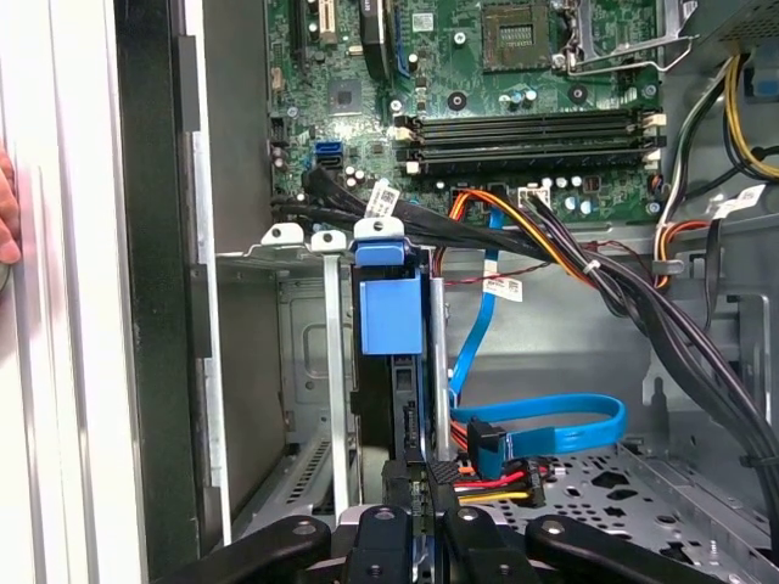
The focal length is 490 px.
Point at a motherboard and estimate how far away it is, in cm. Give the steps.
Pixel: (431, 97)
Endpoints: (270, 111), (659, 111)
Span in the image = 659 - 270 = 389 px
Actual span ~ 24.0 cm
Distance from the camera = focal length * actual span / span in the image = 490 * 24.0 / 389 = 30.2 cm
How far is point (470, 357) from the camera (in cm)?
25.7
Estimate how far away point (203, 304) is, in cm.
16.2
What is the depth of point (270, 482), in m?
0.266
